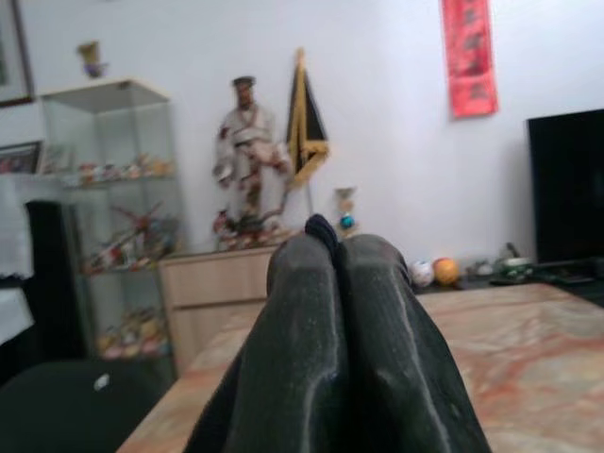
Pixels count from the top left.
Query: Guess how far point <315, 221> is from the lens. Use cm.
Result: Close to 10.1 cm.
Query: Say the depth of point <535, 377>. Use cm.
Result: Around 57.6 cm.
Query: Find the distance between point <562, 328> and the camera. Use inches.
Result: I'd say 28.9 in.
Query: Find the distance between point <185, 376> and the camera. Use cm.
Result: Roughly 74.4 cm from the viewpoint.
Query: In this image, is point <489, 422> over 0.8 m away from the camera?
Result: No.
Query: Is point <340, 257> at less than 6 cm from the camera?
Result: No.
